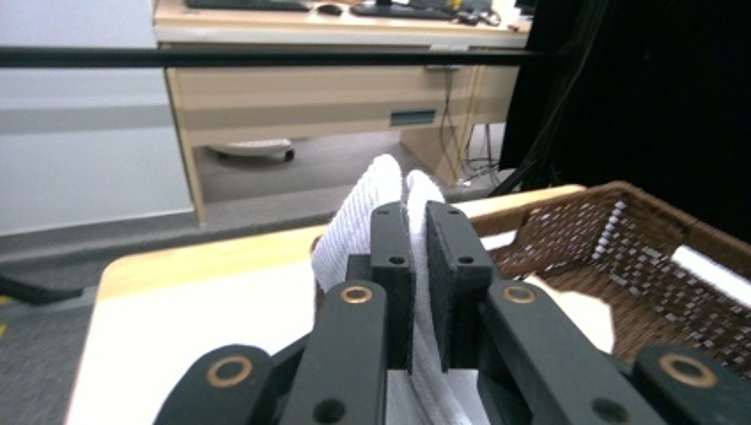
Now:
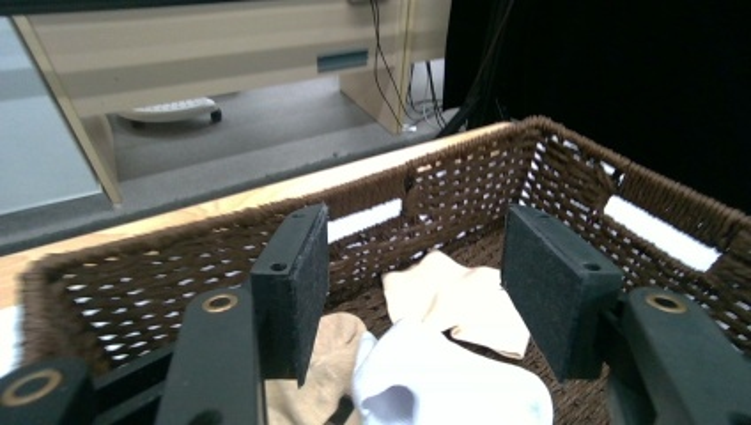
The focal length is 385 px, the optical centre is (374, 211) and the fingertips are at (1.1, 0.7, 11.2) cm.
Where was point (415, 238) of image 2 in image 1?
[519, 263]
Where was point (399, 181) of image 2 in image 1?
[519, 217]
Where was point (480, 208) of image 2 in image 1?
[567, 248]
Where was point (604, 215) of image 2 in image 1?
[673, 260]
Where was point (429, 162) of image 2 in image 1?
[541, 205]
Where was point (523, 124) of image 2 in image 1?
[609, 186]
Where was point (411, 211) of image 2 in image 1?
[521, 242]
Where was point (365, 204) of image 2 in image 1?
[495, 231]
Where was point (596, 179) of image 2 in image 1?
[667, 232]
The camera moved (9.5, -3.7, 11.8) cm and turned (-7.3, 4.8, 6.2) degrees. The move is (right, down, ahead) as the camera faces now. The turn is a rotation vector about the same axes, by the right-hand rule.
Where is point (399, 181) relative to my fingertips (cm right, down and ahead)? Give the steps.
Match in image 1: (519, 217)
Lens distortion: small
Without the rotation = (519, 217) rotated by (7.3, -4.8, -6.2) degrees = (481, 155)
Parallax in x = 481 - 399 = 82 px
Pixels from centre = 481 - 374 = 107 px
Depth = (focal length * move right - pixels from centre * move ahead) / parallax = (385 * 9.5 - 107 * 11.8) / 82 = (3657.5 - 1262.6) / 82 = 2394.9 / 82 = 29.2 cm
Right of the camera = (x - centre x) * depth / focal length = (399 - 374) * 29.2 / 385 = 1.9 cm
Down from the camera = (y - centre y) * depth / focal length = (181 - 211) * 29.2 / 385 = -2.3 cm
From the fingertips = (right, down, depth) - fingertips = (1.9, -2.3, 29.2) - (1.1, 0.7, 11.2) = (0.8, -3.0, 18.0) cm
If I closed now, would that point be between the fingertips? no
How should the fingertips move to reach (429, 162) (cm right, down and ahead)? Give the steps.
Match in image 1: (541, 205)
Lens distortion: small
Without the rotation = (541, 205) rotated by (7.3, -4.8, -6.2) degrees = (502, 141)
Parallax in x = 502 - 429 = 73 px
Pixels from centre = 502 - 374 = 128 px
Depth = (focal length * move right - pixels from centre * move ahead) / parallax = (385 * 9.5 - 128 * 11.8) / 73 = (3657.5 - 1510.4) / 73 = 2147.1 / 73 = 29.4 cm
Right of the camera = (x - centre x) * depth / focal length = (429 - 374) * 29.4 / 385 = 4.2 cm
Down from the camera = (y - centre y) * depth / focal length = (162 - 211) * 29.4 / 385 = -3.7 cm
From the fingertips = (right, down, depth) - fingertips = (4.2, -3.7, 29.4) - (1.1, 0.7, 11.2) = (3.1, -4.4, 18.2) cm
If I closed now, would that point be between the fingertips? no
